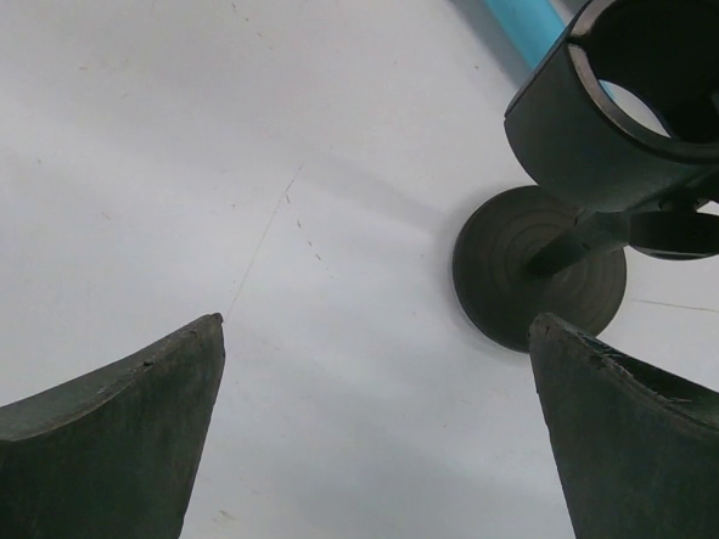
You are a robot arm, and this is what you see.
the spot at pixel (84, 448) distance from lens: 81 mm.
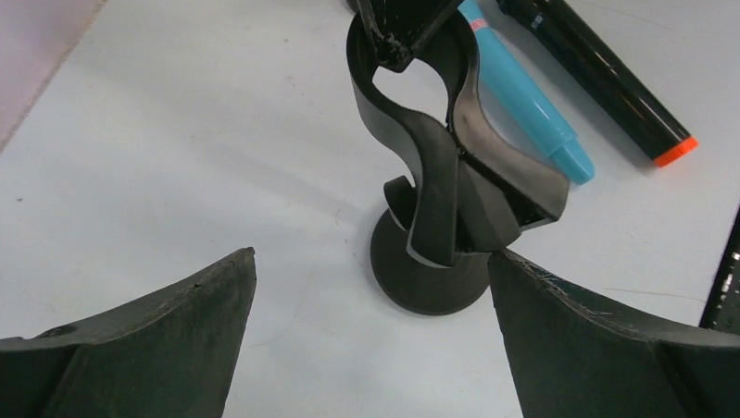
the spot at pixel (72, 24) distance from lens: 489 mm.
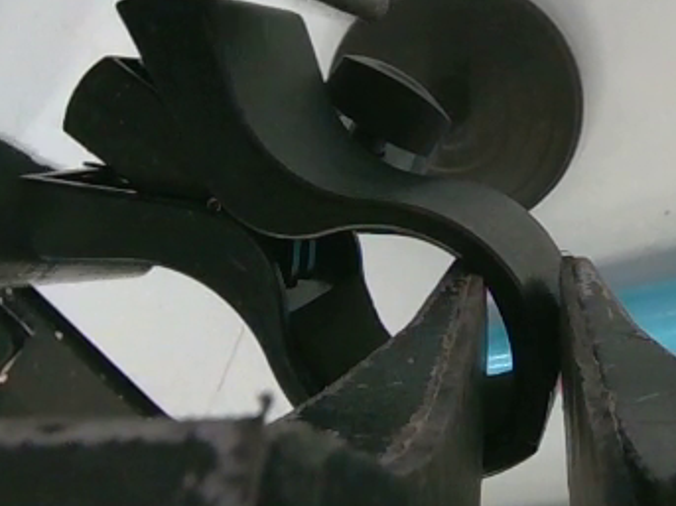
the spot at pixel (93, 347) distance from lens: 442 mm.
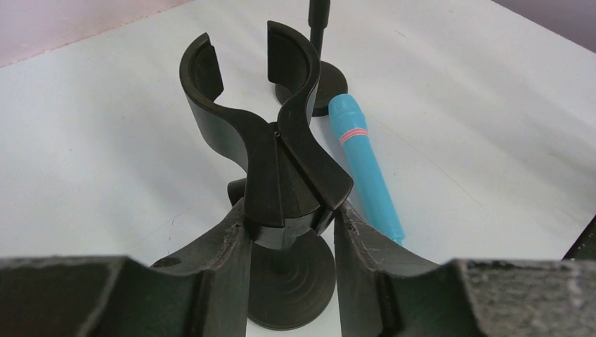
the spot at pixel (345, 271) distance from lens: 109 mm.
